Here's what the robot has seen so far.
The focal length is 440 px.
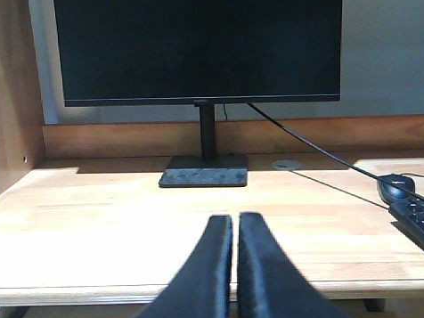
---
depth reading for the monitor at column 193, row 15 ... 32.8 inches
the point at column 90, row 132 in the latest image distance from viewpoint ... 40.6 inches
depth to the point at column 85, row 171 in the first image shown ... 37.7 inches
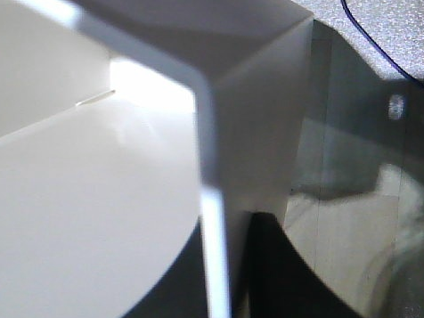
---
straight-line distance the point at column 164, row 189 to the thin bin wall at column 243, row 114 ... 10.4 inches
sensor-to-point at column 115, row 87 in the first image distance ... 34.5 inches
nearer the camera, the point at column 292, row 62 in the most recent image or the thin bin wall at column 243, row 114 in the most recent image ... the thin bin wall at column 243, row 114 in the most recent image
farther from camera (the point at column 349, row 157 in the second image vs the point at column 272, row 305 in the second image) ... the point at column 349, row 157 in the second image
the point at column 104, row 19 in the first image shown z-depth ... 33.0 inches
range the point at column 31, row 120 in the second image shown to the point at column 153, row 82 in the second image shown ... 7.9 inches
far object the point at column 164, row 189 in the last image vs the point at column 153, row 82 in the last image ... the point at column 153, row 82 in the last image
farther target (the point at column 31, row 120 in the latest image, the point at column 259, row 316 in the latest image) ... the point at column 31, row 120 in the latest image
